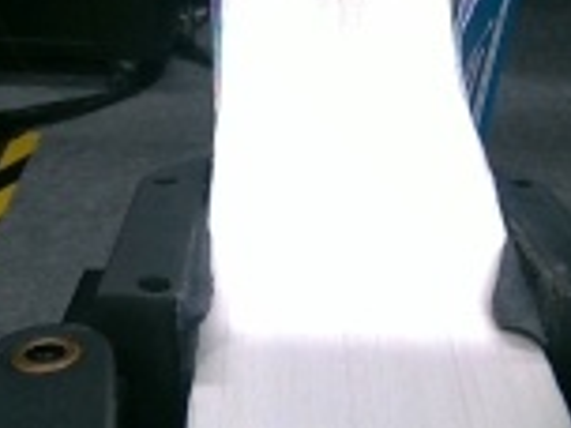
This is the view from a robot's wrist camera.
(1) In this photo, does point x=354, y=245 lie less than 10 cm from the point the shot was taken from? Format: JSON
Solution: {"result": true}
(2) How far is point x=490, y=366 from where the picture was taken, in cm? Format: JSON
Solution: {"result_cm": 7.6}
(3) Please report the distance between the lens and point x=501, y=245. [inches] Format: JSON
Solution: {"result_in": 3.3}
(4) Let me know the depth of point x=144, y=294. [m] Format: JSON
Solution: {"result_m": 0.074}
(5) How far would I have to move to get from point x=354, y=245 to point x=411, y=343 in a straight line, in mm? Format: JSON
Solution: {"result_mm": 13}
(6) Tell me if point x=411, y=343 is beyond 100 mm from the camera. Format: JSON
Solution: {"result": false}
